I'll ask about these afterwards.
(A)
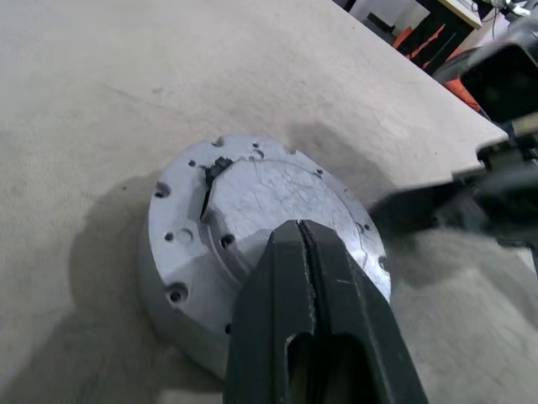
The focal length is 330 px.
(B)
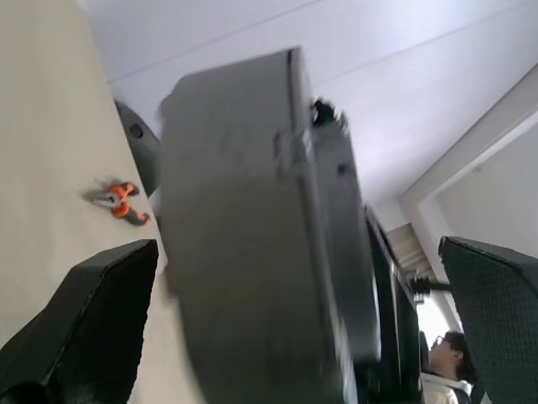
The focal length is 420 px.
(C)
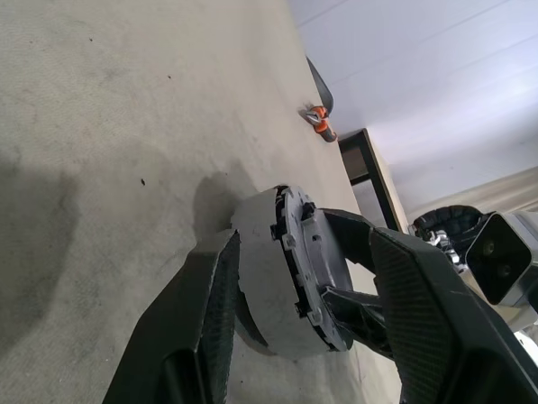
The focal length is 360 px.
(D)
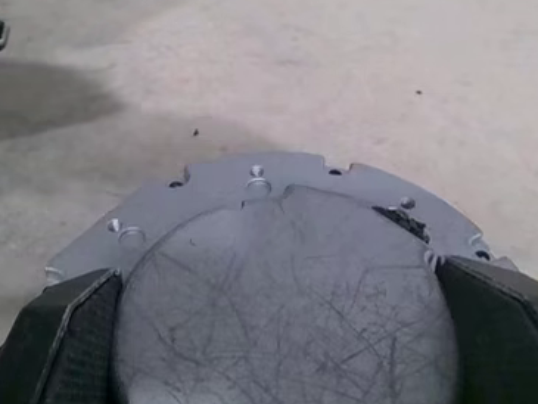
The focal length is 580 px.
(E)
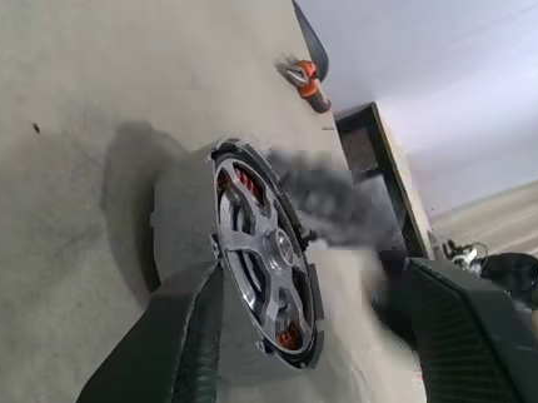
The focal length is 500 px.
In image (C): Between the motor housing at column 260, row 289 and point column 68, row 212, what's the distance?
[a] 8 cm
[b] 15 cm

a

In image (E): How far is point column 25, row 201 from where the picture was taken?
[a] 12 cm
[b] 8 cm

a

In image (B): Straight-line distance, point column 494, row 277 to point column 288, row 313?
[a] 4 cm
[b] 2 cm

a

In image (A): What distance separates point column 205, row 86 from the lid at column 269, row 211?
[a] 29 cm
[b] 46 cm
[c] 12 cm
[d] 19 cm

c

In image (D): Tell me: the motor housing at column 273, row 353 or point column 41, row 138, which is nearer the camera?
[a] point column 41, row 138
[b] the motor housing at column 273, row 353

b

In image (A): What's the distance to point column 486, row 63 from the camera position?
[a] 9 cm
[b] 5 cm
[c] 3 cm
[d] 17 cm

d

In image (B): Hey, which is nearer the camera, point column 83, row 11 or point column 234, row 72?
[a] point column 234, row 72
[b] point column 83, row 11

a

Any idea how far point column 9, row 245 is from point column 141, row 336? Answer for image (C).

4 cm

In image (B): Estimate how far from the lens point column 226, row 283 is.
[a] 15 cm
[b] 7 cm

b

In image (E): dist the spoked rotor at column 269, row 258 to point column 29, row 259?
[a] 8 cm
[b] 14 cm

a

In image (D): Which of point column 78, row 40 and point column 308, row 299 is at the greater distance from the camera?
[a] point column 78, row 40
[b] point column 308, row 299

a

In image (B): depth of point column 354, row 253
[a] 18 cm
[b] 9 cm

b

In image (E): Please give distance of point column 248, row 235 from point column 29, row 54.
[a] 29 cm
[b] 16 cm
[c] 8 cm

c

